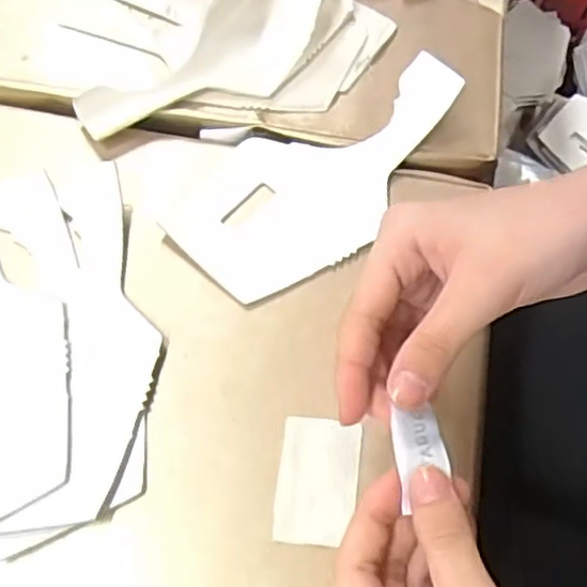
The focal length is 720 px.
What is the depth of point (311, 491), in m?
0.335
